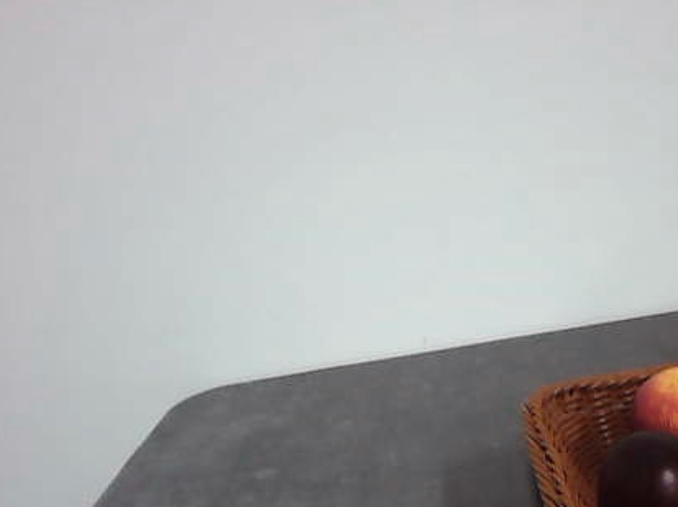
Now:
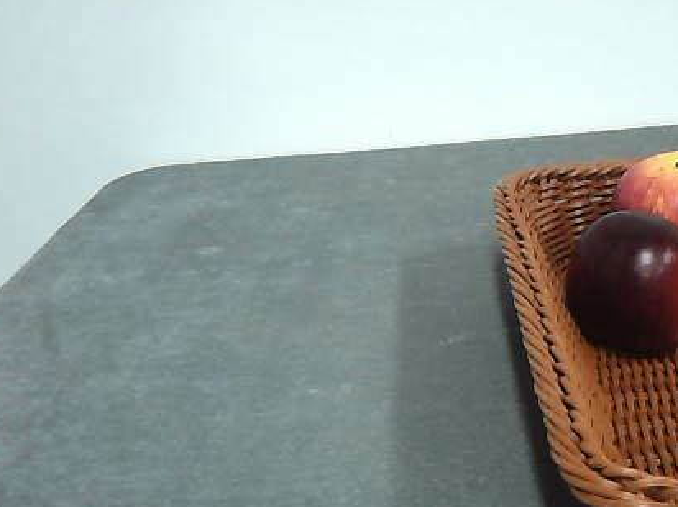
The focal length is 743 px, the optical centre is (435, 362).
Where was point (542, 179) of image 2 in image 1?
[566, 393]
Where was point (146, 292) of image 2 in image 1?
out of view
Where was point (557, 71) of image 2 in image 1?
[570, 273]
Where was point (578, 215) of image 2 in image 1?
[603, 423]
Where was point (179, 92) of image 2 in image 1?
[233, 323]
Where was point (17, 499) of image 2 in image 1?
out of view
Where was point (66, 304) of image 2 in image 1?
out of view
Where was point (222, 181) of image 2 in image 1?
[273, 398]
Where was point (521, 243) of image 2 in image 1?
[551, 467]
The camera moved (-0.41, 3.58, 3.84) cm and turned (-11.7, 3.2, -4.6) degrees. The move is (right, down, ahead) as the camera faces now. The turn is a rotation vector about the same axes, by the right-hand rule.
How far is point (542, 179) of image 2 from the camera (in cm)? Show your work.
Match in image 1: (566, 393)
Lens distortion: small
With the camera's turn undone = (566, 393) rotated by (11.7, -3.2, 4.6) degrees = (528, 250)
Shift in y = 250 - 179 = 71 px
Pixels from centre = 250 - 362 = -112 px
Depth = (focal length × move down - pixels from centre × move ahead) / shift = (743 × 3.58 - (-112) × 3.84) / 71 = (2659.94 - (-430.08)) / 71 = 3090.02 / 71 = 43.5 cm
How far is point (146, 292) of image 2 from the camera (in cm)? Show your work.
Match in image 1: out of view, so can't triangulate
Depth by eye ≈ 47.6 cm
